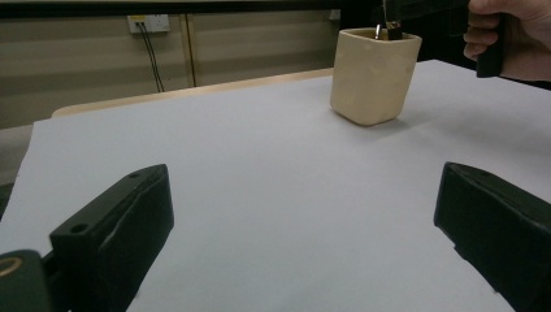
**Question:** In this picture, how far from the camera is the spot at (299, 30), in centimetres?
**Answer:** 171.5

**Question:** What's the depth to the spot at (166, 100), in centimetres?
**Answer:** 41.8

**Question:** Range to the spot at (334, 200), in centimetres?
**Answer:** 24.8

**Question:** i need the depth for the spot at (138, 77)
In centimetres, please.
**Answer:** 134.9

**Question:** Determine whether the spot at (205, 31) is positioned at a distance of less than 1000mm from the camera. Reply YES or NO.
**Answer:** NO.

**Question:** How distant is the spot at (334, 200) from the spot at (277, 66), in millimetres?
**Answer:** 1624

